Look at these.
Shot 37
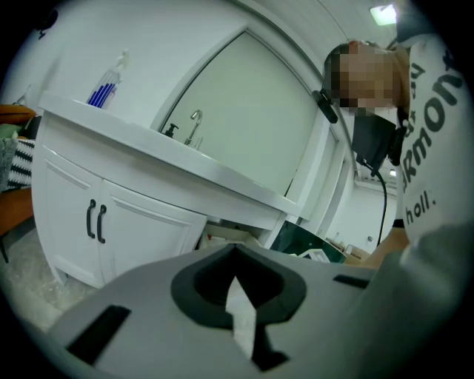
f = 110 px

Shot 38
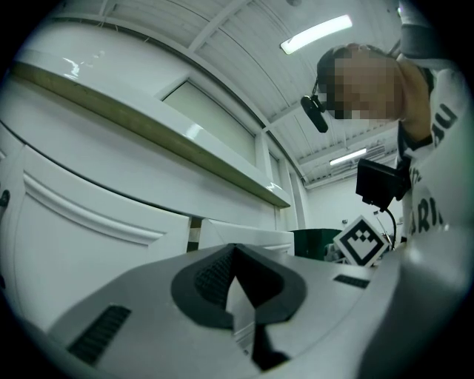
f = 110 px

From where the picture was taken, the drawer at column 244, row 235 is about 15.5 cm away.
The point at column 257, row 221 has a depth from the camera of 29.1 cm.
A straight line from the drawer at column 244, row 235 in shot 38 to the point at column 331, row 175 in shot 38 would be 467.7 cm long.
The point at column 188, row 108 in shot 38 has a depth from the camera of 105.8 cm.
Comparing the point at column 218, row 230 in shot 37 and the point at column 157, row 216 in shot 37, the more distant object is the point at column 218, row 230 in shot 37.
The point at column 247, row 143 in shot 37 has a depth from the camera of 101.2 cm.
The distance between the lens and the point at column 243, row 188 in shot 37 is 29.0 cm.
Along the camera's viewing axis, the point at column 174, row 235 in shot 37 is 28.0 cm out.
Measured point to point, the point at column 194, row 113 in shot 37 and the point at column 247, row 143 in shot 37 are 65.0 cm apart.
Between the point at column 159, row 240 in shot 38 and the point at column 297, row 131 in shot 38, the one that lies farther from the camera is the point at column 297, row 131 in shot 38.
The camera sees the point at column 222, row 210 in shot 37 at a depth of 32.7 cm.
